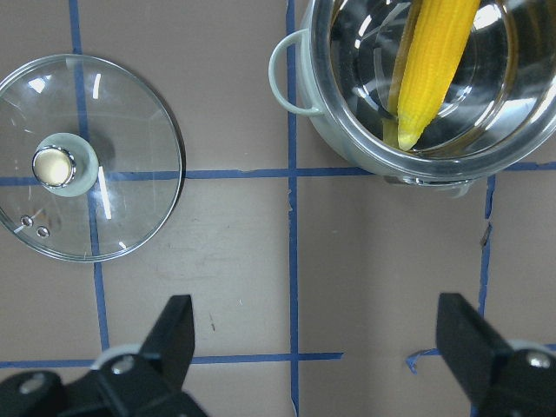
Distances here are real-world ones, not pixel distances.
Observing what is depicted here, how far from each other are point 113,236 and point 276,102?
0.252m

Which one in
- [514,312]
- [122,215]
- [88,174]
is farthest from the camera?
[514,312]

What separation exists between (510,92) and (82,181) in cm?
44.4

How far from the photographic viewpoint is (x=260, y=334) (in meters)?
0.515

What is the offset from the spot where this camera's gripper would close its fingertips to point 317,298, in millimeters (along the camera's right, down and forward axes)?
(29, 76, 349)

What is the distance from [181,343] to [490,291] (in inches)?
19.13

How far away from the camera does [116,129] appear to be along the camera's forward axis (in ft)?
1.534

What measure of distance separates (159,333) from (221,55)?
40.0cm

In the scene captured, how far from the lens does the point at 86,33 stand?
0.450m

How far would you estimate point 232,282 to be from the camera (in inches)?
19.81

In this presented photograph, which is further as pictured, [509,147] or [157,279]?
[157,279]

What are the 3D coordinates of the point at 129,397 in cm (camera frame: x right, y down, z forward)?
(-3.4, 4.1, 8.7)

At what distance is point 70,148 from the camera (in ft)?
1.383

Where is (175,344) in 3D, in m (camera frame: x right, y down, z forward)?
(-0.033, 0.041, 0.121)

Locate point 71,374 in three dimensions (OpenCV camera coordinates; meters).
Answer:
(-0.274, 0.215, 0.519)

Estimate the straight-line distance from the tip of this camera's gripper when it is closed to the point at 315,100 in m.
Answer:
0.229

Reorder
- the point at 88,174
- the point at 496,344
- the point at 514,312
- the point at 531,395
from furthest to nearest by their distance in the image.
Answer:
the point at 514,312 > the point at 88,174 > the point at 496,344 > the point at 531,395

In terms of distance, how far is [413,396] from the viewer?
534 mm

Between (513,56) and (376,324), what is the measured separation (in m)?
0.337

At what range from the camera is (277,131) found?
0.472 m

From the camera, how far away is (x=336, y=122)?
1.117 feet

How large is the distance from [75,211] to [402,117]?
0.386m

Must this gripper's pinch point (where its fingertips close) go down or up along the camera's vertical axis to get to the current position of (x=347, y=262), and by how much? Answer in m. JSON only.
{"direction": "down", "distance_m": 0.030}

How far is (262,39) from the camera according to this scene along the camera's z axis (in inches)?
17.89

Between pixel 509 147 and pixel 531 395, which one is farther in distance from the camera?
pixel 509 147

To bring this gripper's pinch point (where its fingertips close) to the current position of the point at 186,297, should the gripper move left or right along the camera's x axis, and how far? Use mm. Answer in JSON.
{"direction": "left", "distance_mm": 45}
